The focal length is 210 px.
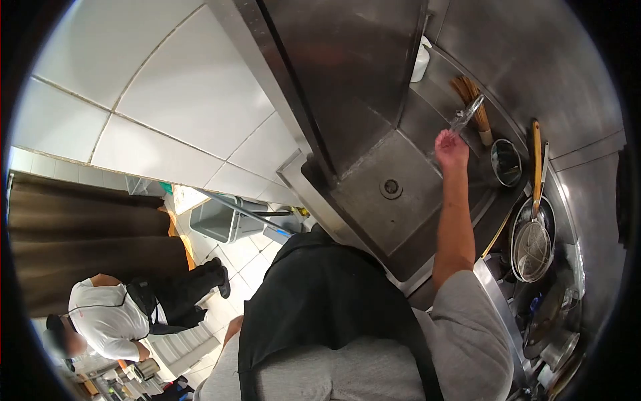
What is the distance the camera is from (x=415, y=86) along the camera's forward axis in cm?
61.9

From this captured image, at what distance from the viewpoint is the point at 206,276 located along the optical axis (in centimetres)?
134.5

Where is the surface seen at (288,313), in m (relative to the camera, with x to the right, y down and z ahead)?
(-0.037, 0.144, 0.220)

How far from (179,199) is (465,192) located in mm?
879

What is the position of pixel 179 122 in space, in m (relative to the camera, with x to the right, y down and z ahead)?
(-0.294, -0.154, 0.339)

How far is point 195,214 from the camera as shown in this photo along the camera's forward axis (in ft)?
3.585

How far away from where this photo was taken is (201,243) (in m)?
1.538

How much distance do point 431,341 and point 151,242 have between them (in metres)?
1.952

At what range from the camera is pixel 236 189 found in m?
0.663

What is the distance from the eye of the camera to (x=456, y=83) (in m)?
0.461

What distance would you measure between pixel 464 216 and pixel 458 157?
16.9 cm

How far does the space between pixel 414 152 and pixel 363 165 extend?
0.269 m

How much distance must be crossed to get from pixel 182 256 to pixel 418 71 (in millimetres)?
2006

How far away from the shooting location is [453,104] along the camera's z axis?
0.576m

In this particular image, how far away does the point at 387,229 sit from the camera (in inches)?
36.81

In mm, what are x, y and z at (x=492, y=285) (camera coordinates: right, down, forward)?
(572, 294, 443)

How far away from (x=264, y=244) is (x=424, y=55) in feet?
4.862

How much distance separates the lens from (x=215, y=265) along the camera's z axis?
1.458 m
